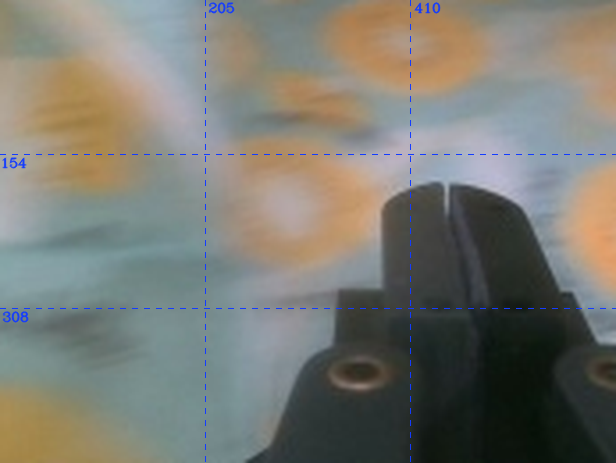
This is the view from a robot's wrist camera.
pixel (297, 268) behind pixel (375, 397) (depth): 10.0cm
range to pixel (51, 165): 17.7cm
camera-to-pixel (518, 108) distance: 20.8cm
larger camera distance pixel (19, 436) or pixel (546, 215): Pixel (546, 215)
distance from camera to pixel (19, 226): 16.8cm
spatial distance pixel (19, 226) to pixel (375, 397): 11.8cm
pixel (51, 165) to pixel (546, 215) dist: 11.7cm
